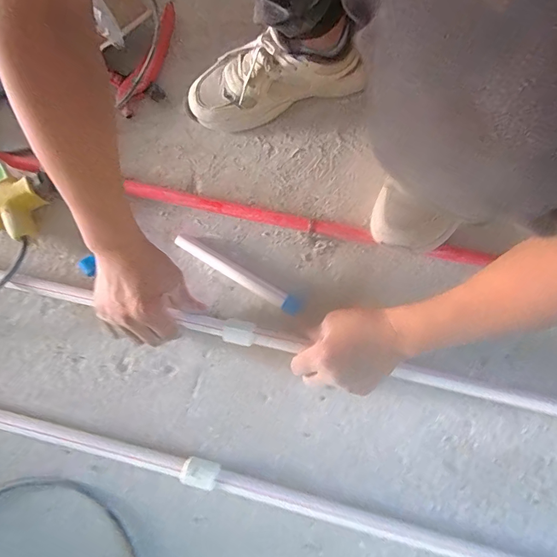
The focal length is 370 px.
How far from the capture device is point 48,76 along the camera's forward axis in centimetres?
31.6

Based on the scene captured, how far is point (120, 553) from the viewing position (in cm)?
44.6

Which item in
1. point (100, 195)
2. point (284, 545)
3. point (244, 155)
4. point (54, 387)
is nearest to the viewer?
point (100, 195)

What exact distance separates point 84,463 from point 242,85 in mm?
529

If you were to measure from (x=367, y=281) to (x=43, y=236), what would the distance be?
46.0 cm

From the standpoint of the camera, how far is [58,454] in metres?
0.473

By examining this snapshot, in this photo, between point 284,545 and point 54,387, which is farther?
point 54,387

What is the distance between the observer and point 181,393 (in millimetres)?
487

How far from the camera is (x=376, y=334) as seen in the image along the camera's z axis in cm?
38.9

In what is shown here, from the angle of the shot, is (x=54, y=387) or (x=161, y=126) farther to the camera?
(x=161, y=126)

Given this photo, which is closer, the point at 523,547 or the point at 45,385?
the point at 523,547

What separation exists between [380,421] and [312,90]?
47.4 cm

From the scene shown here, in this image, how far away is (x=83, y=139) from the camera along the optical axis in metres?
0.366

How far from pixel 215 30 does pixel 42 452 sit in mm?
688

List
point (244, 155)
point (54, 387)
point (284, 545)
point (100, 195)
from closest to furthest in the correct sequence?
point (100, 195) < point (284, 545) < point (54, 387) < point (244, 155)

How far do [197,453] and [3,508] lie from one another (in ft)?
0.759

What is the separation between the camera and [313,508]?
17.11 inches

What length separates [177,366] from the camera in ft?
1.630

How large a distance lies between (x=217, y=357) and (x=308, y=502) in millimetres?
206

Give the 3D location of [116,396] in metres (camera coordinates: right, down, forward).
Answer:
(-0.208, 0.153, 0.493)

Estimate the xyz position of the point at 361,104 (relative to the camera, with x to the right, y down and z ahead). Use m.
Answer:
(0.132, -0.274, 0.568)

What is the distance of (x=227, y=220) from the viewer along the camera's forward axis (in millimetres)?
540

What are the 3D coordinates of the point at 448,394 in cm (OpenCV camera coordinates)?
(21.6, 14.7, 45.6)
